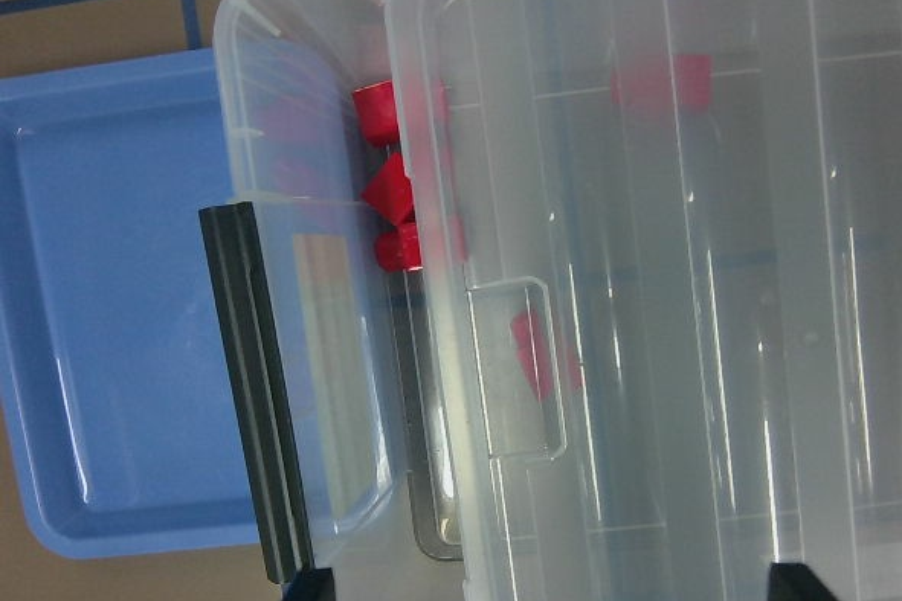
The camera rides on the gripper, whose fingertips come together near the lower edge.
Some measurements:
The forward distance from the fingertips along the gripper's pointing direction to the red block @ 374,102 is 30.3 cm.
Relative to the end effector, the red block @ 374,102 falls on the left.
